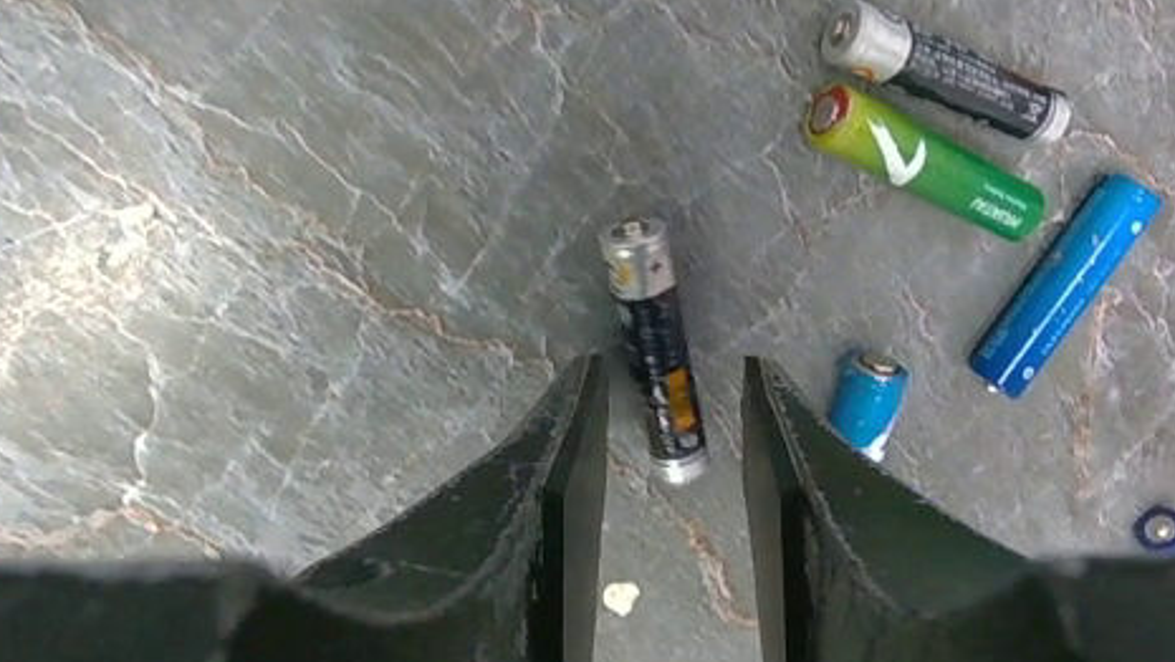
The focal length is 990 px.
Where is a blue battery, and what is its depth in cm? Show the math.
Pixel: (1113, 216)
Edges: (989, 382), (1139, 182)
Apparent span = √((1139 - 989)² + (382 - 182)²) = 250 px
Actual span ≈ 4.2 cm
Depth = focal length · actual span / apparent span = 990 · 4.2 / 250 = 16.6 cm
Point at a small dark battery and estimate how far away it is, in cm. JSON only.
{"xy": [635, 253], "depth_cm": 14.2}
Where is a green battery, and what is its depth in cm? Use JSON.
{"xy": [850, 127], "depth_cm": 14.3}
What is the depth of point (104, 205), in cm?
12.2
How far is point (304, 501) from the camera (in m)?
0.14
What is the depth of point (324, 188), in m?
0.13
